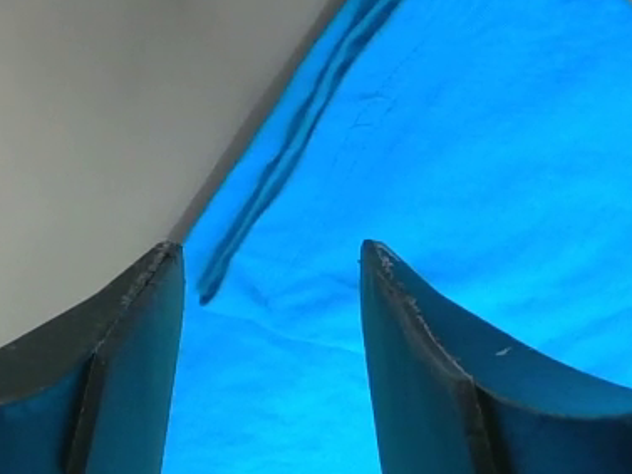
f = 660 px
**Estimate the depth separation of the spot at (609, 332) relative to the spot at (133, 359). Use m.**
0.144 m

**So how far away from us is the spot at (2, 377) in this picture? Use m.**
0.073 m

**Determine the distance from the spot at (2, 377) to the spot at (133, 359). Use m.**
0.025 m

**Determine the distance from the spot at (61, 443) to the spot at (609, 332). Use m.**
0.216 m

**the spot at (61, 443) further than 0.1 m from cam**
no

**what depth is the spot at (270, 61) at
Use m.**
0.182 m

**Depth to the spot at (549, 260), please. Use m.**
0.221 m

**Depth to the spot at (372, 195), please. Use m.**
0.199 m

